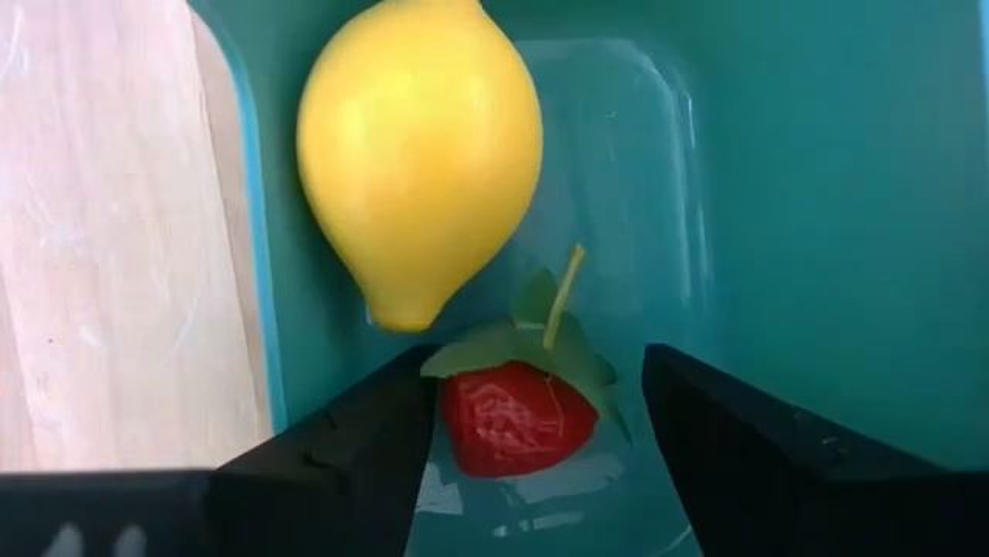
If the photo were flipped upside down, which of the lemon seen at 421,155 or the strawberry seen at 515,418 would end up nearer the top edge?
The strawberry.

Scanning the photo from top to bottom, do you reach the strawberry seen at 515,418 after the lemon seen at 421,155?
Yes.

